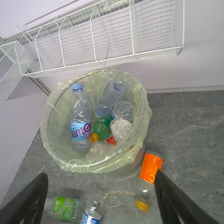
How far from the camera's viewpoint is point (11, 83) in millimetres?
489

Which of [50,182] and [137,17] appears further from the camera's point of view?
[50,182]

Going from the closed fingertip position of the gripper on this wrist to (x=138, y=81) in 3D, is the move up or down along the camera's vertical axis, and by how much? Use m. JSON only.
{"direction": "up", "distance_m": 0.116}

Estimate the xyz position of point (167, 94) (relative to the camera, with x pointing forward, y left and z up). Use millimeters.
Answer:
(597, -247, 75)

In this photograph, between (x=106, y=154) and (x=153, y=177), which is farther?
(x=153, y=177)

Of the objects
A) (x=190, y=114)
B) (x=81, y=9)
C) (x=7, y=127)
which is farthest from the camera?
(x=7, y=127)

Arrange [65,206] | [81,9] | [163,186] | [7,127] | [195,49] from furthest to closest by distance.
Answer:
[7,127] > [195,49] > [65,206] > [81,9] > [163,186]

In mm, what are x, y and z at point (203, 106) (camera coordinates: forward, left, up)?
(525, -352, 22)

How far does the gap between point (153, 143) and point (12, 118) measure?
27.86 inches

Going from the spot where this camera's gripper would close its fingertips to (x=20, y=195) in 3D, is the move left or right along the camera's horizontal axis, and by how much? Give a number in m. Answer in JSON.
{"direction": "left", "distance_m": 0.045}

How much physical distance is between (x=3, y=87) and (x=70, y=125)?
339mm

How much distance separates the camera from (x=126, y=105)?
376mm

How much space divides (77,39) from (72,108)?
0.287 meters

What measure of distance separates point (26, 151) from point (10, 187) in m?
0.171

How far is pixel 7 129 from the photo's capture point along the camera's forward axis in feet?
1.985

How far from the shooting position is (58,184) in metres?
0.528

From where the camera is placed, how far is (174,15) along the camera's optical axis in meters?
0.365

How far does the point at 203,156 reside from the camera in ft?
1.450

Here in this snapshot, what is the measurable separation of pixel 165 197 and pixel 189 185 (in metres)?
0.419

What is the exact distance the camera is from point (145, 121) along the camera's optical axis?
0.790 feet

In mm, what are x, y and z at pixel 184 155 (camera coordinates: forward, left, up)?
(457, -243, -139)

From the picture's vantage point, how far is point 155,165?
0.413 meters

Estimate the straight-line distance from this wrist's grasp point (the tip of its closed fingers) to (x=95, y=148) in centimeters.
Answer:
25.5

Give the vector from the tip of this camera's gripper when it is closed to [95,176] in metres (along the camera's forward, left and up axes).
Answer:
(0.407, 0.056, -0.192)

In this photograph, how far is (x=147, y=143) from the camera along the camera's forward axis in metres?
0.513

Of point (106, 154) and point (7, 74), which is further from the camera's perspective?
point (7, 74)

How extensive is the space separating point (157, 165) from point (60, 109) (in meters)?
0.343
